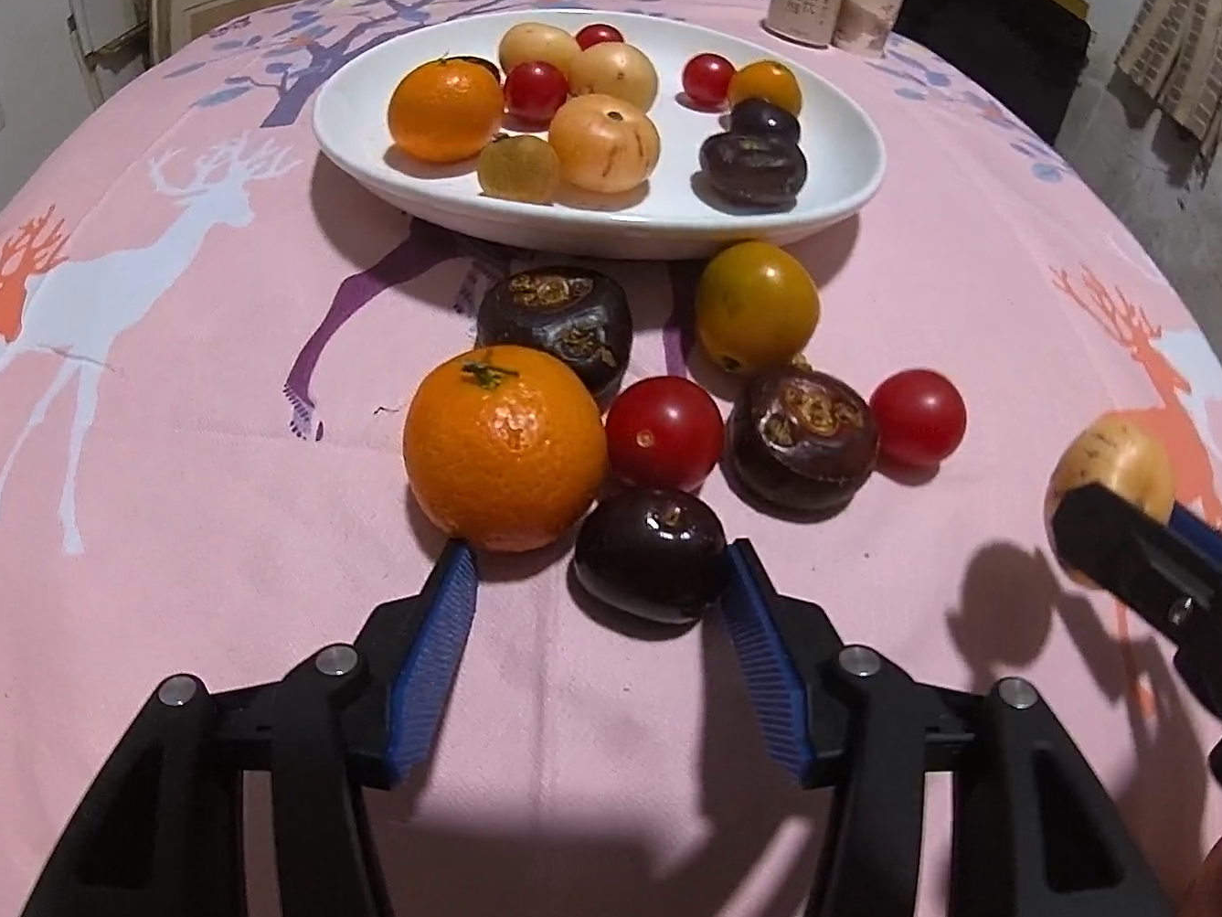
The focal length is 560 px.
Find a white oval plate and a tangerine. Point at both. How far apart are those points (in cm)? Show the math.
White oval plate: pixel (688, 226), depth: about 14.7 cm
Tangerine: pixel (505, 457), depth: about 10.5 cm
Difference in the image plane: about 7.3 cm
Depth difference = 14.7 - 10.5 = 4.2 cm
Distance = sqrt(difference in the image plane^2 + depth difference^2) = sqrt(7.3^2 + 4.2^2) = 8.4 cm
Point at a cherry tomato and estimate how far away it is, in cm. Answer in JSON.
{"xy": [917, 408], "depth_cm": 13.9}
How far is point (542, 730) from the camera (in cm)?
10.5
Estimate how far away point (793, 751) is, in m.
0.067
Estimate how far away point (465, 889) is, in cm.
8.2
